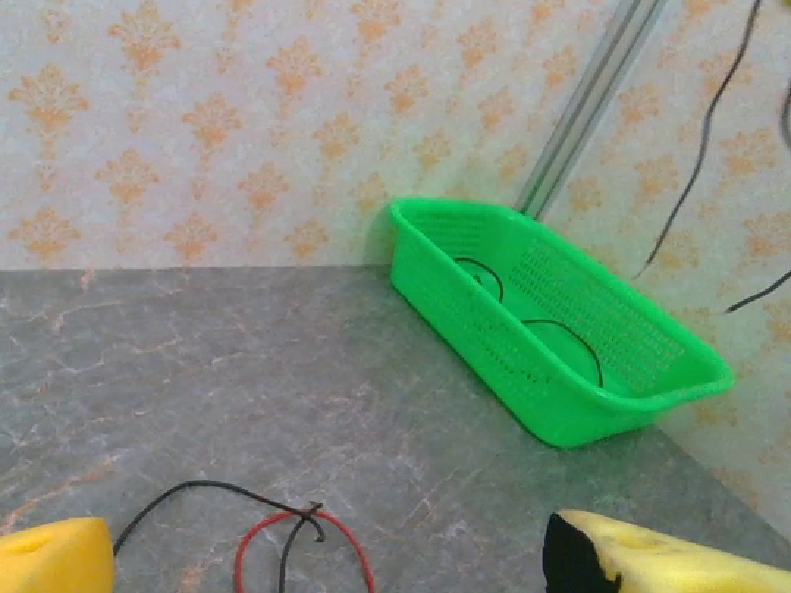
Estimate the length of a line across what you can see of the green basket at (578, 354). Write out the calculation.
True span ≈ 33.6 cm
Edges: (392, 216), (656, 416)
Span in the image = √((656 − 392)² + (416 − 216)²) = 331 px
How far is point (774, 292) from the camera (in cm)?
60.7
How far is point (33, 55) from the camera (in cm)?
44.2
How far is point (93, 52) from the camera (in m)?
0.46
